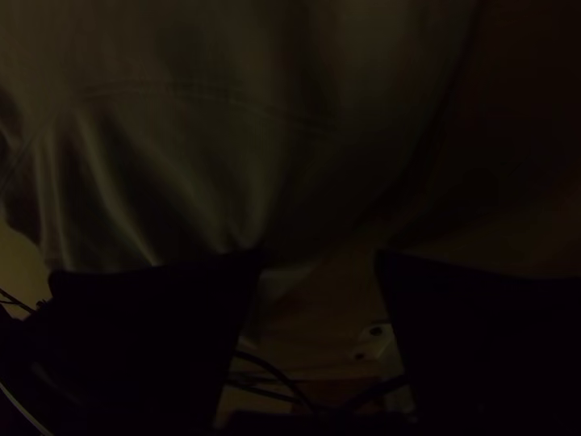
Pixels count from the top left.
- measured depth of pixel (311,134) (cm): 8.5
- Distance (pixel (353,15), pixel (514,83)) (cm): 6.5
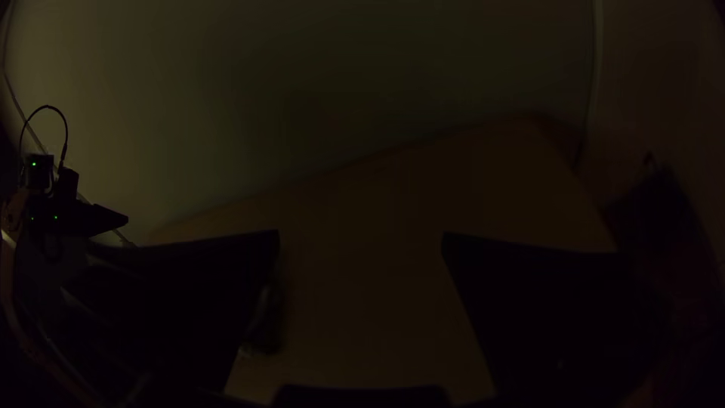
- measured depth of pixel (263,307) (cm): 35.2
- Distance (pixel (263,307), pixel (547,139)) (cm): 56.0
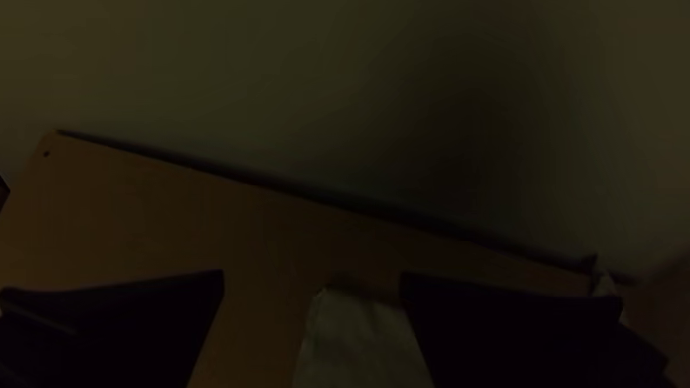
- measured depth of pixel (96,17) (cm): 12.1
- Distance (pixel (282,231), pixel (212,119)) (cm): 10.5
